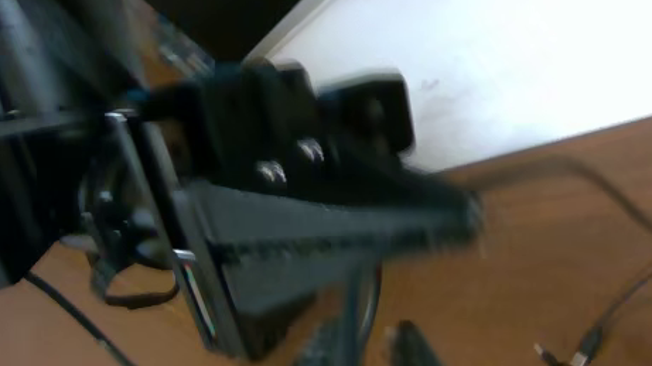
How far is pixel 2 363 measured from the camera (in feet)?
2.69

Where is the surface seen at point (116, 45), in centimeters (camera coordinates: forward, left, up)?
(20.4, 8.9, 5.9)

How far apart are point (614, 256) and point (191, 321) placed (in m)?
0.80

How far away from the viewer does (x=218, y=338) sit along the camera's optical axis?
0.16m

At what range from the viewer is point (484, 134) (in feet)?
2.35

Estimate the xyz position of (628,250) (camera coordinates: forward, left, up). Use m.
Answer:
(0.451, -0.317, -0.072)

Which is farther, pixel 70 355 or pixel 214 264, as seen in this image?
pixel 70 355

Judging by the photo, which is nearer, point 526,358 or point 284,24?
point 526,358

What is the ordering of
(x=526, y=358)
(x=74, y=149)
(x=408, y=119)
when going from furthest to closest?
(x=526, y=358) > (x=408, y=119) > (x=74, y=149)

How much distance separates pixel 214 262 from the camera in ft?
0.48

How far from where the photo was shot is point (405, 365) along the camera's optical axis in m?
0.07

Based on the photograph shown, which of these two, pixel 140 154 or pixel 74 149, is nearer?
pixel 140 154

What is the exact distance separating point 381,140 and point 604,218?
1.335 ft

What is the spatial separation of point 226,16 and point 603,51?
2.935ft

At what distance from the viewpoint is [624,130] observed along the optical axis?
55.6 centimetres

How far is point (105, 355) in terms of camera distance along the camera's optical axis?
889mm

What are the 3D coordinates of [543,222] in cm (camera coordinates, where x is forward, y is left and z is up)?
(57.0, -28.2, -5.2)

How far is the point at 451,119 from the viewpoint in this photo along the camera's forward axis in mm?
724

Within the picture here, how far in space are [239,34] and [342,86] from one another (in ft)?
3.31

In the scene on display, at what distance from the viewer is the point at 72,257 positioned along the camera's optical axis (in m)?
0.90

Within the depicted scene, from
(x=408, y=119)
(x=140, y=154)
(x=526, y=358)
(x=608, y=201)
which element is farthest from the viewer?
(x=608, y=201)

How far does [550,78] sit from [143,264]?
555mm

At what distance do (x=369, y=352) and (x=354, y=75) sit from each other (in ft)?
1.43
